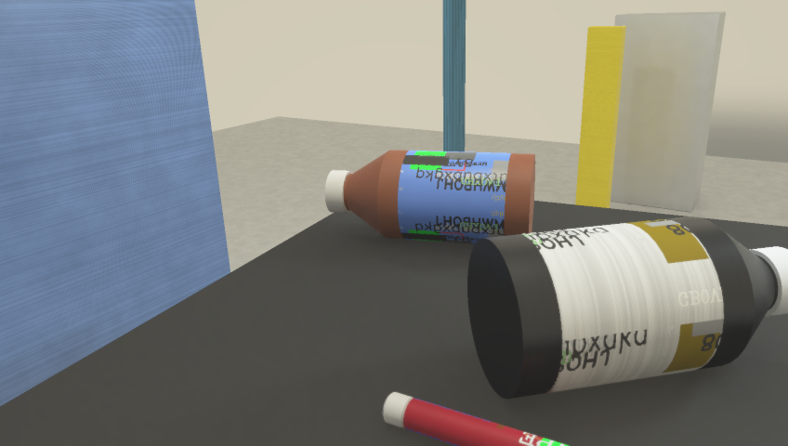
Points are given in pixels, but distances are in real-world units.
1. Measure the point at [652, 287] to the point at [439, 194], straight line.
6.9 in
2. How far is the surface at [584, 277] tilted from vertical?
47 deg
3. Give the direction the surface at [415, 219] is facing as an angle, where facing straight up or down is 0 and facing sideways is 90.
76 deg
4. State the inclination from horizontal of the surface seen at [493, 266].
90 deg
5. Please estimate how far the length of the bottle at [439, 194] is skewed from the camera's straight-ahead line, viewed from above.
74 deg
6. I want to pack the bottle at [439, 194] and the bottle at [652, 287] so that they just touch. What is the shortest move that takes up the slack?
3.4 in
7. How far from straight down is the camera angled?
70 deg
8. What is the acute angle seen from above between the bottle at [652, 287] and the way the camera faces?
79 deg
